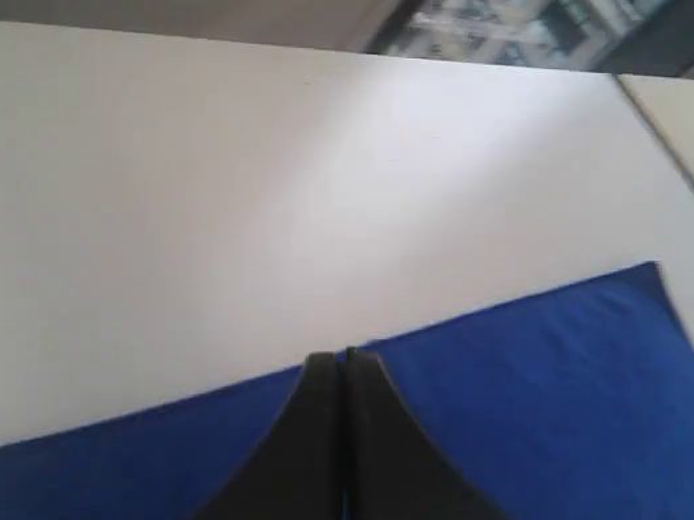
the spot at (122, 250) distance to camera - 34.1 cm.
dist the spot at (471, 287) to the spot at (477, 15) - 237.2 cm.
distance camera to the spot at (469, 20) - 253.8 cm.
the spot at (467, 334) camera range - 44.1 cm.
